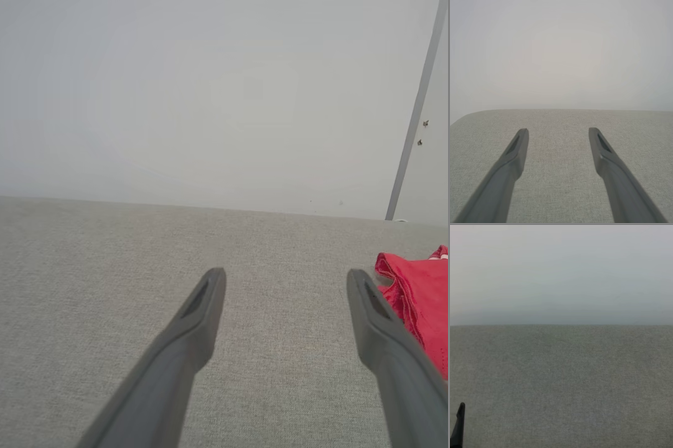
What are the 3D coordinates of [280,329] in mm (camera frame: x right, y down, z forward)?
(44, 85, 244)

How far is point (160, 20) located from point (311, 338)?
0.55 m

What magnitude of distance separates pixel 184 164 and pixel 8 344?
45.1 cm

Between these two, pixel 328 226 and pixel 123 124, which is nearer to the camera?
pixel 328 226

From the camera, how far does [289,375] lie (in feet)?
0.69

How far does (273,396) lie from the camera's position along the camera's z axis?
200mm

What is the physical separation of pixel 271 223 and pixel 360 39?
0.37m

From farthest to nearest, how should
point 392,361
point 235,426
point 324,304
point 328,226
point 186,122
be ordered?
point 186,122 > point 328,226 > point 324,304 > point 235,426 > point 392,361

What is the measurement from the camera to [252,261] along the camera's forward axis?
1.059 ft

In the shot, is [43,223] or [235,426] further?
[43,223]

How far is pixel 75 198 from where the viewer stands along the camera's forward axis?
0.72 meters

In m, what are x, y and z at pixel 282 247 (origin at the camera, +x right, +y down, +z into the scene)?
(0.067, 0.027, 0.347)

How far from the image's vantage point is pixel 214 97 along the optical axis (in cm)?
57.5

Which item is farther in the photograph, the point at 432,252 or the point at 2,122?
the point at 2,122

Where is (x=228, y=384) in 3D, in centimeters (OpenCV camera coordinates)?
(0.3, 10.9, 21.1)

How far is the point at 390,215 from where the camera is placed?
62.1cm

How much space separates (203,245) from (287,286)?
0.369 feet

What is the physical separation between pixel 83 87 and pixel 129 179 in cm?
18.4

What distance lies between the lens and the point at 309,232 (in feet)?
1.25

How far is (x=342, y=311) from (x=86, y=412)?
0.652 feet

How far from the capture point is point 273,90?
1.806 feet

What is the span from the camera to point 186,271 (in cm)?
31.3

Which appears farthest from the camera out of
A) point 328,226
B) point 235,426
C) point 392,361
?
point 328,226
